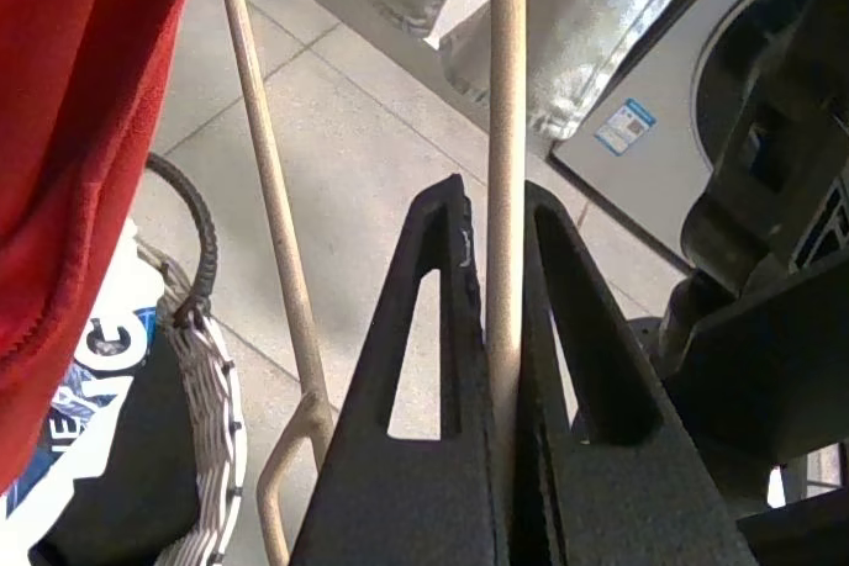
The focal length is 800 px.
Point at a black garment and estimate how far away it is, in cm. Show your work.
Pixel: (130, 513)
Edges: (99, 477), (189, 528)
Apparent size = √((189 - 99)² + (528 - 477)²) = 103 px
Real size ≈ 6.7 cm
Distance from the camera = focal length · real size / apparent size = 800 · 6.7 / 103 = 52.0 cm
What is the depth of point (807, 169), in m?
0.449
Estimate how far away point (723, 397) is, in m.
0.218
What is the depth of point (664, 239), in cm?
160.1
